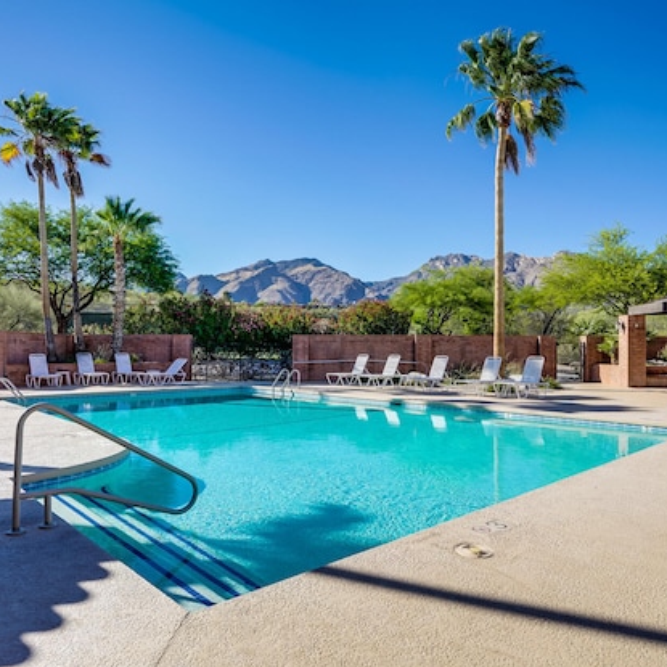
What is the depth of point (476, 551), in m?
3.21
